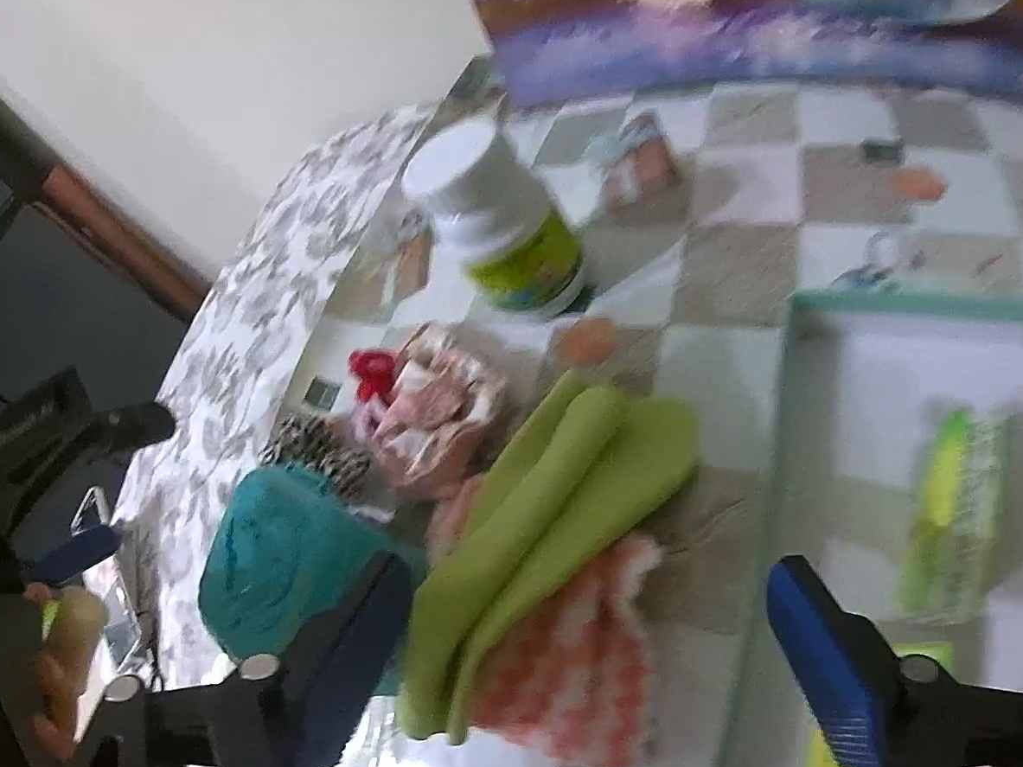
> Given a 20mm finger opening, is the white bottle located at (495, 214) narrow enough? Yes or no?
No
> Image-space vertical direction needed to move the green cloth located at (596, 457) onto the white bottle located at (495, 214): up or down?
Up
